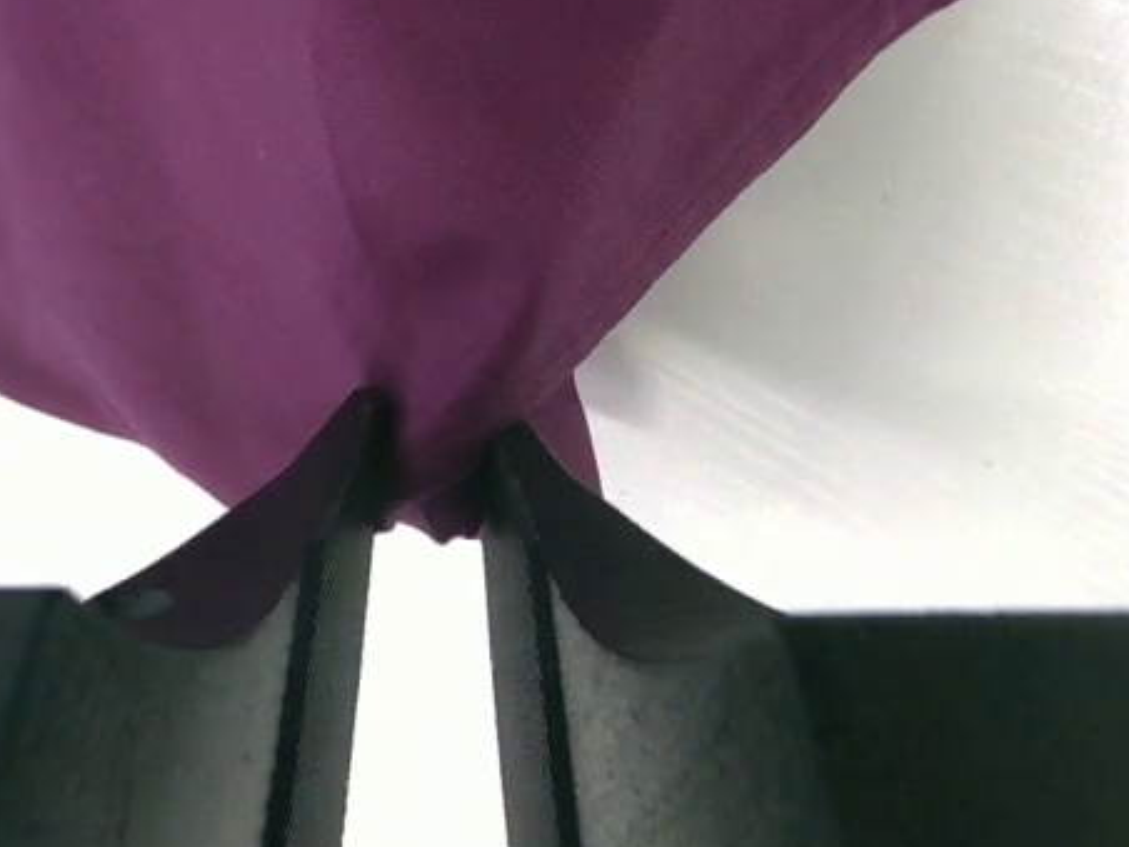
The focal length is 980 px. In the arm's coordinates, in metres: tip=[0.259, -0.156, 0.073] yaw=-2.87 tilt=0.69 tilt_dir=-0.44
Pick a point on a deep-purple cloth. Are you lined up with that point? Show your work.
Deep-purple cloth: pixel (251, 48)
Going straight down, the gripper lands at: (429, 420)
Offset right in the image ≈ -0.026 m
Offset up in the image ≈ 0.054 m
Image right, in the arm's axes = (cos(yaw), sin(yaw)) = (cos(-2.87), sin(-2.87)) = (-0.963, -0.268)
Image up, in the arm's axes = (-sin(yaw), cos(yaw)) = (0.268, -0.963)
Move = offset right × image right + offset up × image up = -0.026 × (-0.963, -0.268) + 0.054 × (0.268, -0.963) = (0.040, -0.045) m
Target = tip + move = (0.259, -0.156) + (0.040, -0.045) = (0.299, -0.201) m
Length of the move = √(0.040² + (-0.045)²) = 0.060 m
Lined up (within 0.02 m)? 0.060 ≥ 0.02, so no
